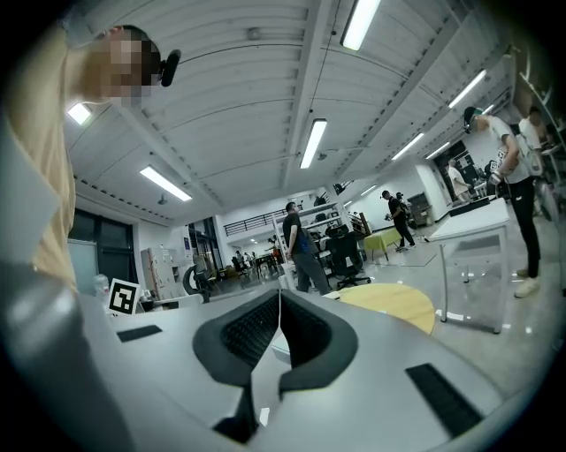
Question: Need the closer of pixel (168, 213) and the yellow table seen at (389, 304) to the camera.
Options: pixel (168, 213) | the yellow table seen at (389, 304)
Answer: the yellow table seen at (389, 304)

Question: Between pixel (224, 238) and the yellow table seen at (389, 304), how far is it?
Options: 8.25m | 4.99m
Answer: 4.99m

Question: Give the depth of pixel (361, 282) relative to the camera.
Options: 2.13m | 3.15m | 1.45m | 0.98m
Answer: 2.13m

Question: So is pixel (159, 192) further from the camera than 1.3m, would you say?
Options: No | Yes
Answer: Yes

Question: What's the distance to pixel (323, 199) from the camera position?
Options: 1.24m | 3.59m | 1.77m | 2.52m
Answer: 3.59m

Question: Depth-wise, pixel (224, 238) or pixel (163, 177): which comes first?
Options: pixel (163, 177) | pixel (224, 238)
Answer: pixel (163, 177)

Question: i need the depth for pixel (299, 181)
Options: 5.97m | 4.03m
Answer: 4.03m

